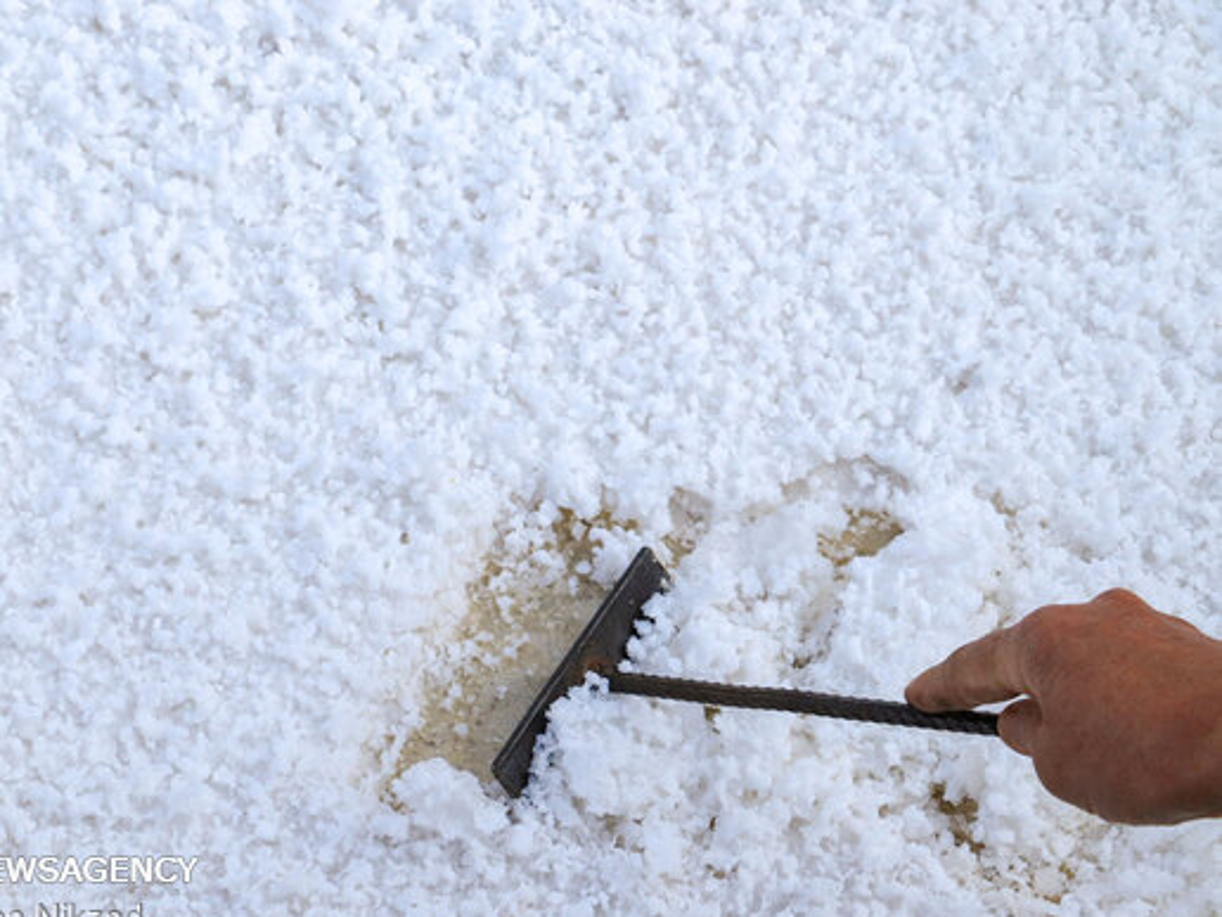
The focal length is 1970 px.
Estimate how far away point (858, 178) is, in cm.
110.7
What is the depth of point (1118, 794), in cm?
74.5
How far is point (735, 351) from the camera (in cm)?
107.6
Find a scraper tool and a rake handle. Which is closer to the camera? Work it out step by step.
Scraper tool: pixel (612, 652), depth: about 102.8 cm
Rake handle: pixel (801, 702), depth: about 93.2 cm
Comparison: 93.2 < 102.8
Closer to the camera: rake handle
